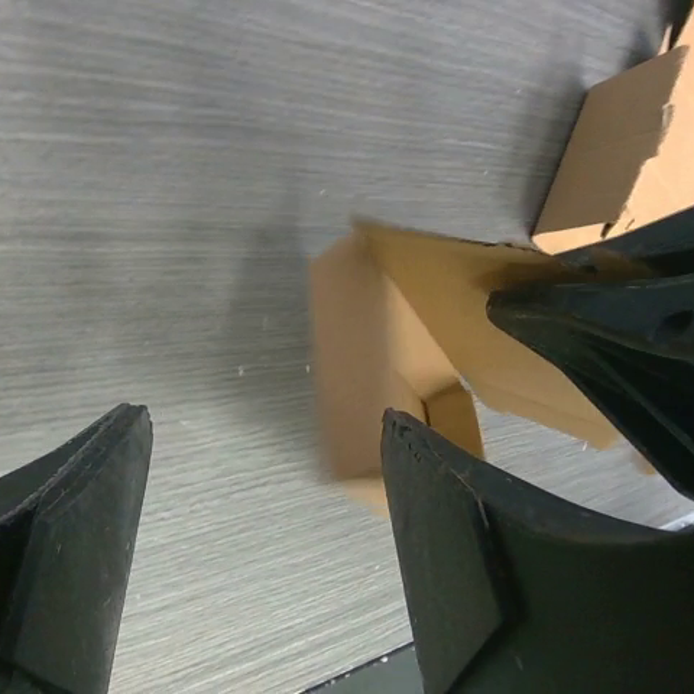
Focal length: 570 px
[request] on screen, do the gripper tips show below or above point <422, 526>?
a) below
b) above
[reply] b)
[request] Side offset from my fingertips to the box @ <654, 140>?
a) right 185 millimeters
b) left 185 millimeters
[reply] a)
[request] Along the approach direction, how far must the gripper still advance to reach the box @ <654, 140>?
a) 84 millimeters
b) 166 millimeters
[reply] b)
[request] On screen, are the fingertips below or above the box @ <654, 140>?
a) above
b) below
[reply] b)
